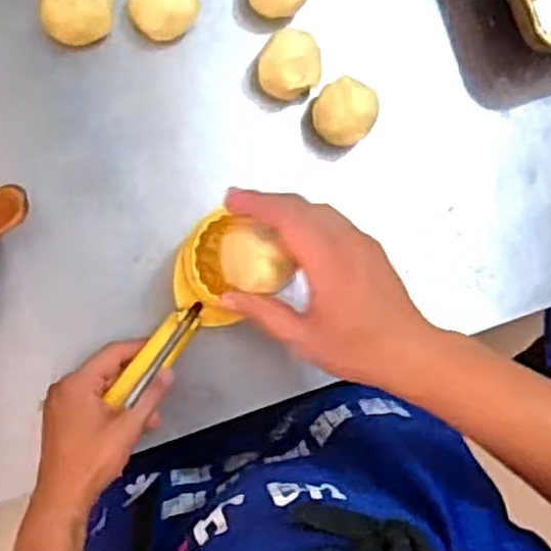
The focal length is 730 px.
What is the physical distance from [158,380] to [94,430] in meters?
0.062

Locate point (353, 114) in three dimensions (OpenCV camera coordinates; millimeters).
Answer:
(60, -131, 622)

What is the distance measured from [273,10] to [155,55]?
105 mm

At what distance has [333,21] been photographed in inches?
26.41

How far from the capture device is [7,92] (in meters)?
0.620

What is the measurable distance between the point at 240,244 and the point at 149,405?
15.0 centimetres

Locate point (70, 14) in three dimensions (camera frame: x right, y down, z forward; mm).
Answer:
(-168, -209, 583)

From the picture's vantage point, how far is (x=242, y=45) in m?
0.631

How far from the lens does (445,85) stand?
68.5 cm

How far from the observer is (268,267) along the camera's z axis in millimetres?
478

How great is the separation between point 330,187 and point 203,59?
0.156 meters

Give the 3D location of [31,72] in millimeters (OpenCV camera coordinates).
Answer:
(-213, -174, 618)

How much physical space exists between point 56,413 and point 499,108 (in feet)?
1.530

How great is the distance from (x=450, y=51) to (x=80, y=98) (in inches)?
13.07

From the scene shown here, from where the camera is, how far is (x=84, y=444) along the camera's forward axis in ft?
1.702

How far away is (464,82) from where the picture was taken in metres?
0.688

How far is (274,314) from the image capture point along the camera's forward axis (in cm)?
48.7

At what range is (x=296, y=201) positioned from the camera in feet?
1.598
